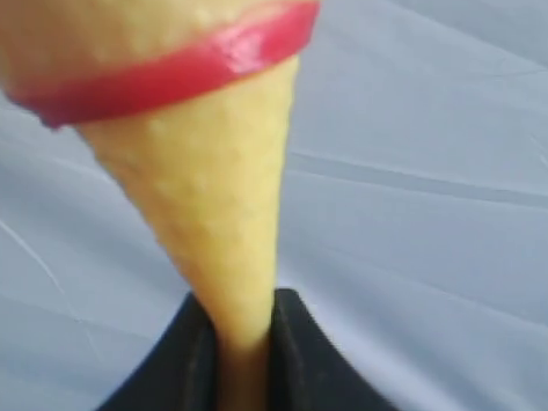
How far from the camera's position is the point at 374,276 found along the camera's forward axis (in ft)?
2.084

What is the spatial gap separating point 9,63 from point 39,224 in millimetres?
615

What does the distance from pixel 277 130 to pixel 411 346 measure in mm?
660

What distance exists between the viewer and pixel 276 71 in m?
0.078

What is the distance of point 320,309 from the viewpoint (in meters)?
0.676

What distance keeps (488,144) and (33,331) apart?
60.5cm

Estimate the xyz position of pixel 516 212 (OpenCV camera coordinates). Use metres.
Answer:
(0.231, 0.006, 0.565)

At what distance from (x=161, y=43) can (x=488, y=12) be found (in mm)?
444

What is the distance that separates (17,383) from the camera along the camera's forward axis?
837mm

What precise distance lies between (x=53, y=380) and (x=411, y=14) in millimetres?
689

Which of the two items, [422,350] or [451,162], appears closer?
[451,162]

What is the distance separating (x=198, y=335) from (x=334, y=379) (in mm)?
24

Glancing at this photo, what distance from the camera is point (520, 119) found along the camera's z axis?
503 mm

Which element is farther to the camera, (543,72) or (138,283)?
(138,283)

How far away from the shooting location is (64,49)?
0.064 metres

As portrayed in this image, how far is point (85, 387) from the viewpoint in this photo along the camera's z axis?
0.822 metres

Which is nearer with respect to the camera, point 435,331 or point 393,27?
point 393,27

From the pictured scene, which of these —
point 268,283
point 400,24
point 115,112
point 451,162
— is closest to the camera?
point 115,112

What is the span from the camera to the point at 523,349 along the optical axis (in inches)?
26.85

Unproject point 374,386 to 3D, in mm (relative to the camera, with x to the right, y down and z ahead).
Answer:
(128, 231, 756)

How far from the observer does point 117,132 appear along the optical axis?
2.93 inches

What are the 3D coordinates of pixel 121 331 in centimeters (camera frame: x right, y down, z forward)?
(-19.7, 16.3, 73.6)

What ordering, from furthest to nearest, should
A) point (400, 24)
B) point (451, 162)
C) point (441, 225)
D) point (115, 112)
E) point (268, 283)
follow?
point (441, 225), point (451, 162), point (400, 24), point (268, 283), point (115, 112)
